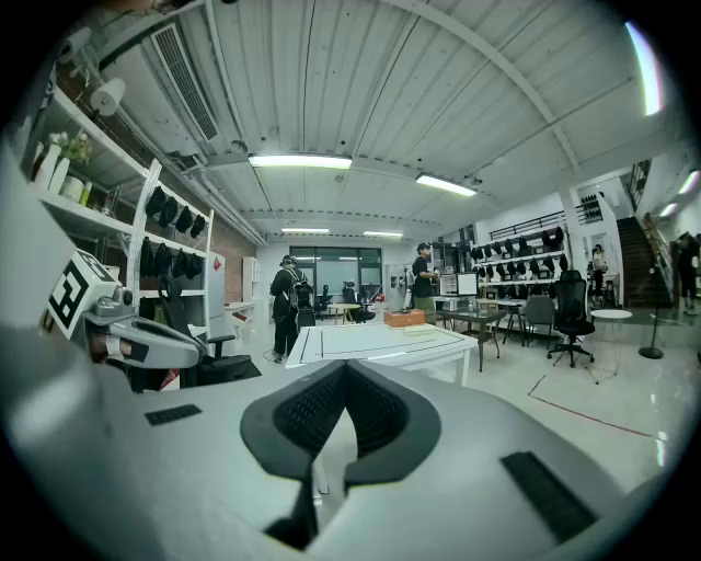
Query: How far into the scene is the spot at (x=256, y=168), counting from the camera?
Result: Roughly 2112 mm.
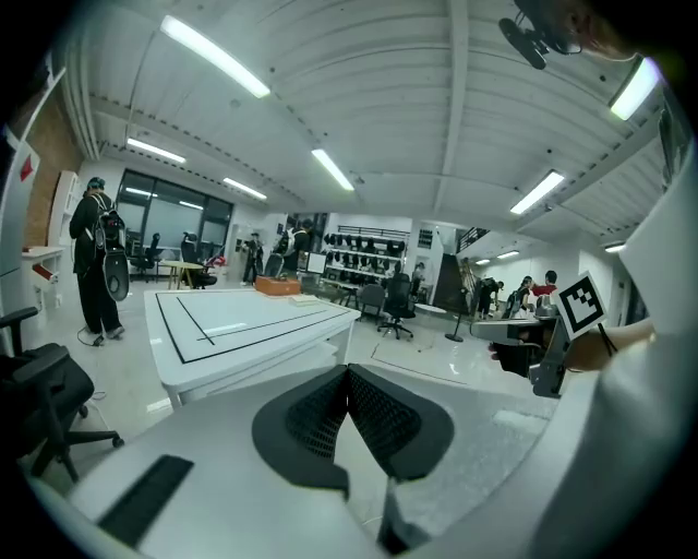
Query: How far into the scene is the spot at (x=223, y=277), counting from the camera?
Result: Roughly 4342 mm.
